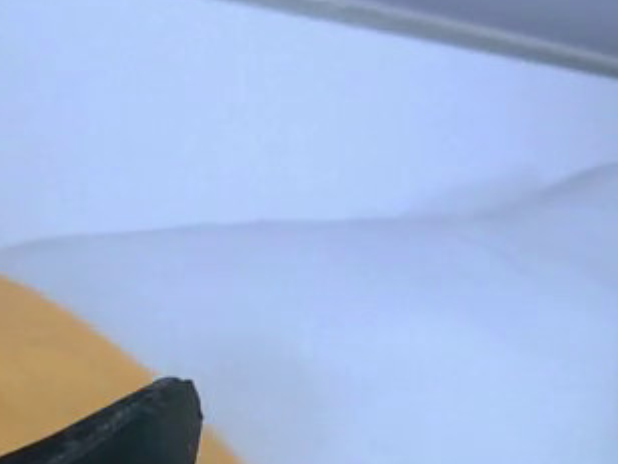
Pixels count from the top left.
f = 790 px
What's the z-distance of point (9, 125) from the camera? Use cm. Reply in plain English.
The camera is separated from point (9, 125) by 51.0 cm.

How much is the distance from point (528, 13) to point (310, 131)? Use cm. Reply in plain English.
The direct distance between point (528, 13) and point (310, 131) works out to 29.4 cm.

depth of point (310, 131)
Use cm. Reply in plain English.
Point (310, 131) appears at a camera distance of 59.4 cm.

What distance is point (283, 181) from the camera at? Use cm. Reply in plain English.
The distance from the camera to point (283, 181) is 56.2 cm.

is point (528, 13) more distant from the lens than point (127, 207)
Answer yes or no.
Yes.

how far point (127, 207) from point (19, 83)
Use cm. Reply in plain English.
The segment joining point (127, 207) and point (19, 83) has a length of 10.3 cm.

